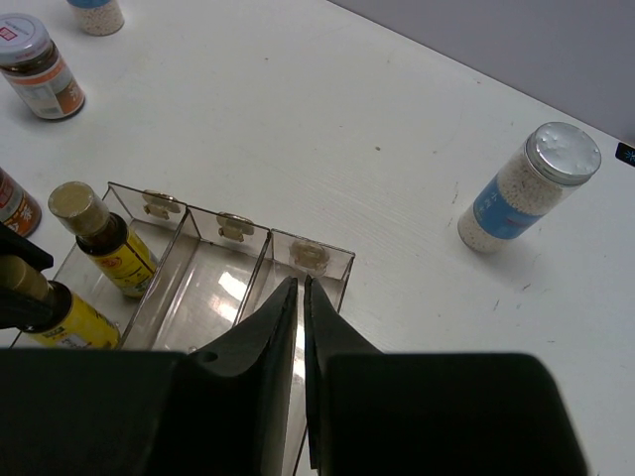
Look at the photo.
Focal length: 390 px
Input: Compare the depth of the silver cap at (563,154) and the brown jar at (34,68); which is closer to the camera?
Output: the silver cap
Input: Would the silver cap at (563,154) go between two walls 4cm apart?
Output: no
